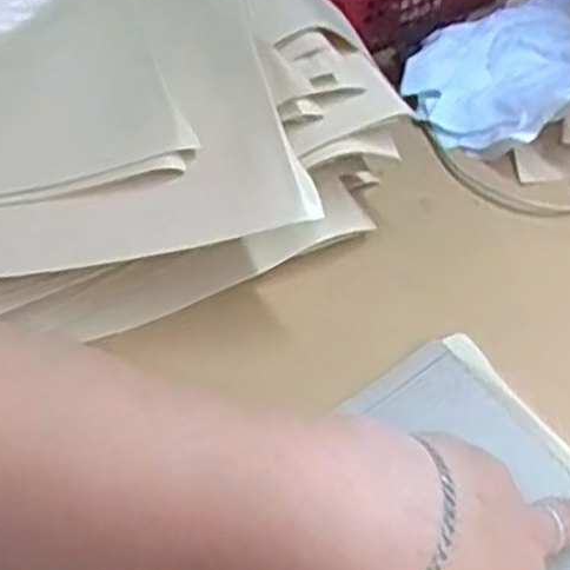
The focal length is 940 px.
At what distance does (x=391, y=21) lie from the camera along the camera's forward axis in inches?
24.88

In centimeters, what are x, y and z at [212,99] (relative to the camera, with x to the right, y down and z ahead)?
(-3.7, -9.4, 47.3)

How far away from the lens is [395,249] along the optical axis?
0.513 meters

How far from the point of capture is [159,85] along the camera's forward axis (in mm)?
509

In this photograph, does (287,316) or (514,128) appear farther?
(514,128)

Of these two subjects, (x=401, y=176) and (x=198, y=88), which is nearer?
(x=198, y=88)

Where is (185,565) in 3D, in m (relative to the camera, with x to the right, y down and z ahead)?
(-0.026, 0.072, 0.242)

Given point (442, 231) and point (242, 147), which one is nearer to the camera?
point (242, 147)

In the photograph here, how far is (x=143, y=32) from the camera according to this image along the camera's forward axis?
511 millimetres

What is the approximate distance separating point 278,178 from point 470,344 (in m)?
0.123

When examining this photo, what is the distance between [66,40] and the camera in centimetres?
52.9

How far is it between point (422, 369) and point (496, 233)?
118 millimetres

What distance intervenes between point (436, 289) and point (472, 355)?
0.169 feet

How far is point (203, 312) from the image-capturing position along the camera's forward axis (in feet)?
1.594

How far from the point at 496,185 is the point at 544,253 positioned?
0.058 metres

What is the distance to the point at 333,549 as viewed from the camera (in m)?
0.244

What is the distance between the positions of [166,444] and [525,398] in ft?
0.832

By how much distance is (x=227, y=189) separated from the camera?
17.32 inches

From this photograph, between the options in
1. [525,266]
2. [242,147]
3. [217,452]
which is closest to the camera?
[217,452]

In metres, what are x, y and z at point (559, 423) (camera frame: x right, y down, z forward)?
(0.124, 0.062, 0.433)

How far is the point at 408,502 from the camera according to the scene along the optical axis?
9.85 inches

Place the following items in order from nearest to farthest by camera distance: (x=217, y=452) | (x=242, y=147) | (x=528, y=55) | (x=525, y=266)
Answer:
(x=217, y=452) → (x=242, y=147) → (x=525, y=266) → (x=528, y=55)
